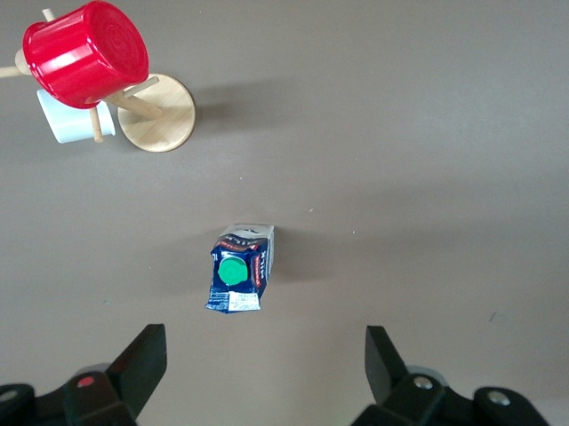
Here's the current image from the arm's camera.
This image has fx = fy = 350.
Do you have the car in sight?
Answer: no
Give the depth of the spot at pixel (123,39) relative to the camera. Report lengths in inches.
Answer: It's 11.6 in away.
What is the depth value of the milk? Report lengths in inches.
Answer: The depth is 15.9 in.
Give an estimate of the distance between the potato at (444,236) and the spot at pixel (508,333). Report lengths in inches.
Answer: I can't spot any potato.
